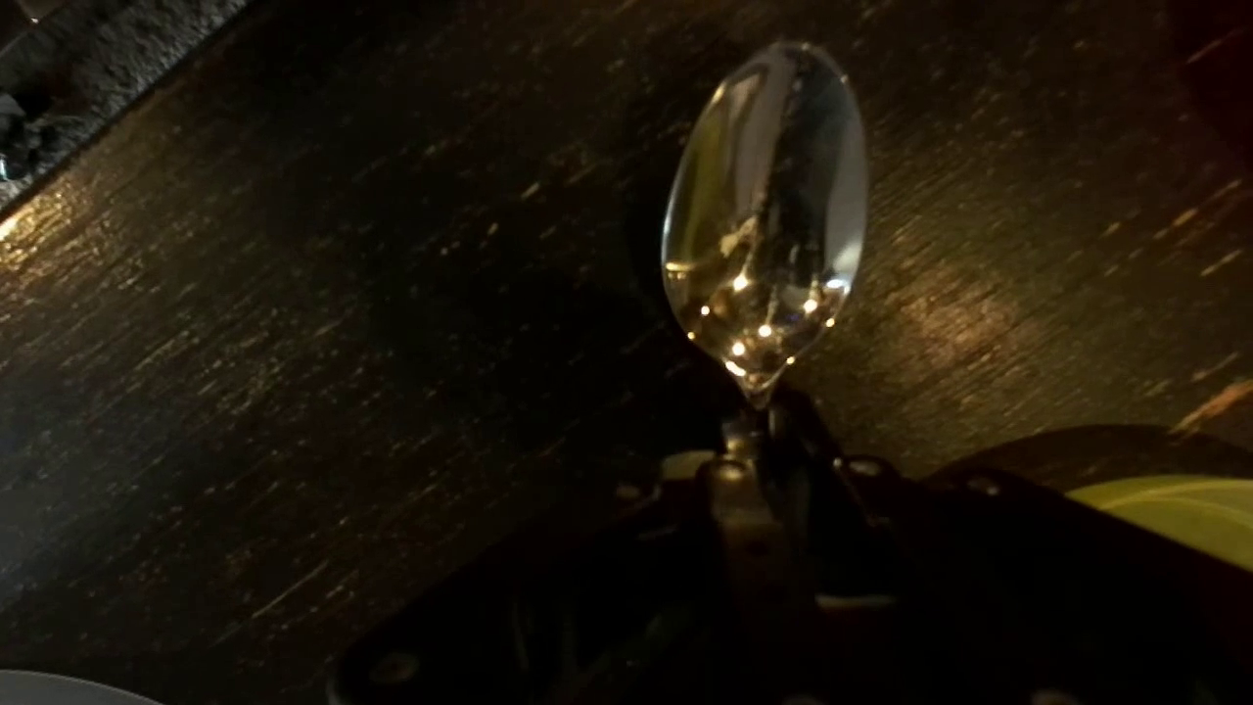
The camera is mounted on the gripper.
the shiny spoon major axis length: 2.7 inches
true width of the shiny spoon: 1.7 inches
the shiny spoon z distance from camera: 5.9 inches
